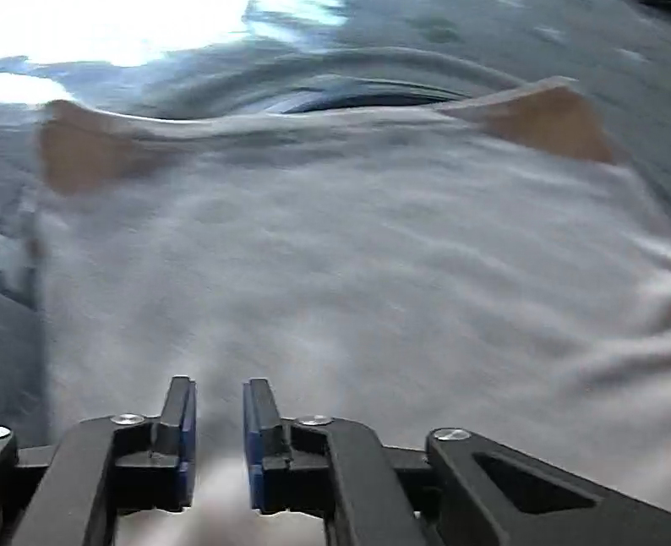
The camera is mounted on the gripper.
**depth from camera for the spot at pixel (482, 454)**
9.7 centimetres.

**Report the depth value at the spot at pixel (362, 369).**
20.9 centimetres.

**What is the distance between the camera and the spot at pixel (460, 176)?**
28.5 centimetres.

